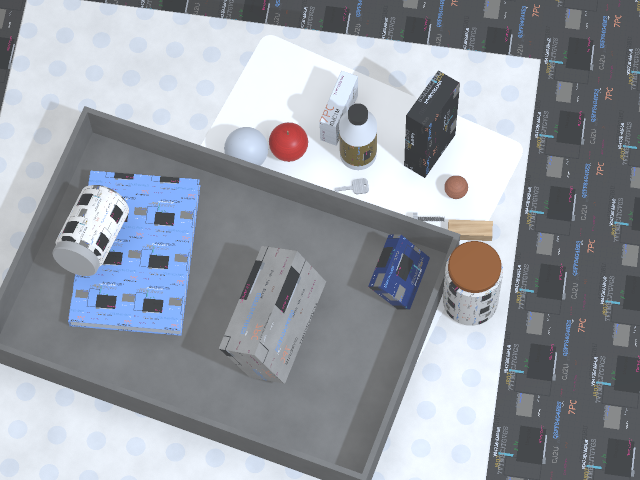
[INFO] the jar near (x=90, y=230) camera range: 3.21 m.
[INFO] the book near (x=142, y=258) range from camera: 3.28 m.
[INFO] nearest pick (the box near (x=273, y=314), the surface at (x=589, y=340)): The box near (x=273, y=314).
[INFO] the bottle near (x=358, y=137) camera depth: 3.26 m.
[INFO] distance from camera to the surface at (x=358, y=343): 3.25 m.
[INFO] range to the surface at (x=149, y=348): 3.25 m.
